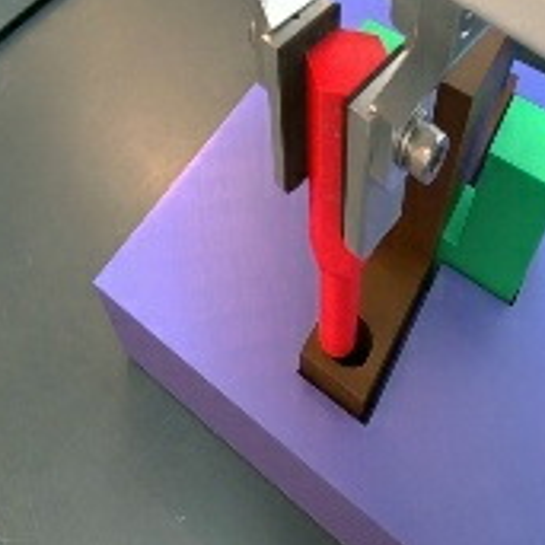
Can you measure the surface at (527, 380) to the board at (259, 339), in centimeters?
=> About 11.5cm.
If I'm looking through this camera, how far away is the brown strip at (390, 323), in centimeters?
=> That's 20.7cm.
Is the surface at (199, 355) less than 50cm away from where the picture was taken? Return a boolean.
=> True
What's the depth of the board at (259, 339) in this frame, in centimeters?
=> 21.7cm.
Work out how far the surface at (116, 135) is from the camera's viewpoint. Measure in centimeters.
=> 35.3cm, roughly.
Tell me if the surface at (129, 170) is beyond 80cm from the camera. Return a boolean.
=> False
